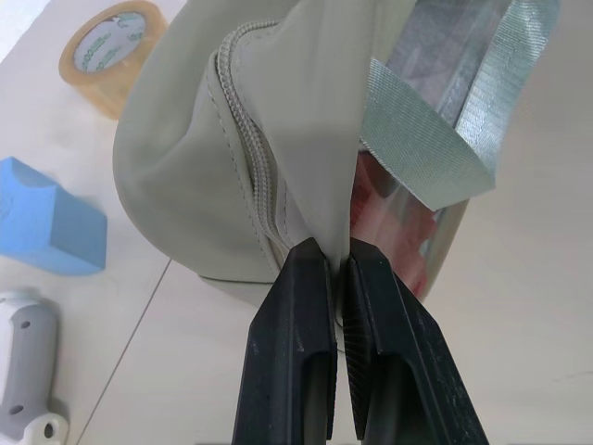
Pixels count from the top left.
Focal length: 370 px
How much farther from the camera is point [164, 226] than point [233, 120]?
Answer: ~25 mm.
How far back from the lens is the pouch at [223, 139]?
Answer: ~105 mm.
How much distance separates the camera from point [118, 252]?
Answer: ~285 mm.
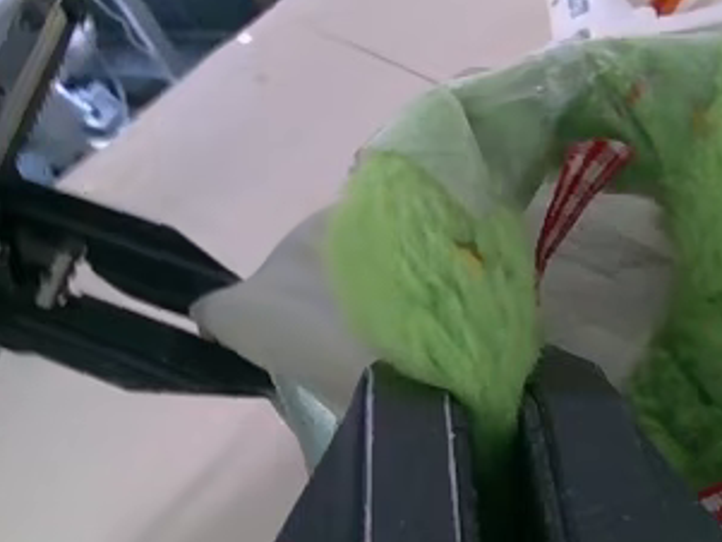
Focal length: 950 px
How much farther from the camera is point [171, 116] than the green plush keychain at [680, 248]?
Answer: ~561 mm.
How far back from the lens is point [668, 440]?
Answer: ~104 mm.
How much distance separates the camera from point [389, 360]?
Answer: ~80 mm.
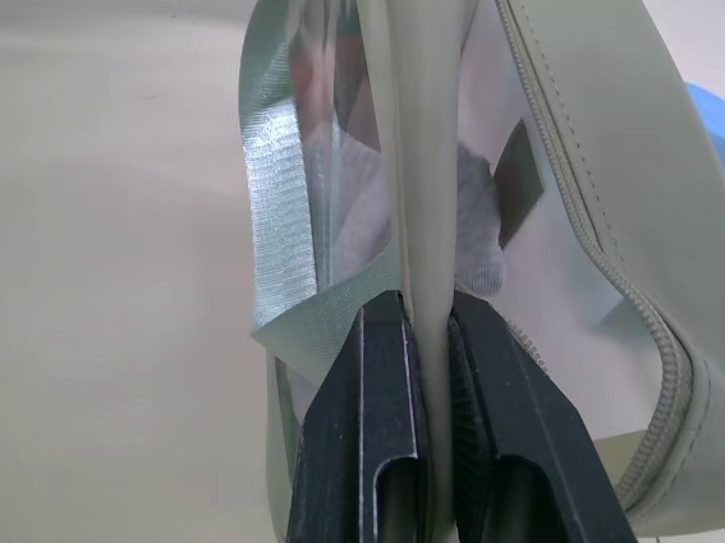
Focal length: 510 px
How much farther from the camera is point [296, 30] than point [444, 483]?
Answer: ~119 mm.
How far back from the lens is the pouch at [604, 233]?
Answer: ~97 mm.
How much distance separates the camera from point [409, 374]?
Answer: ~66 mm.
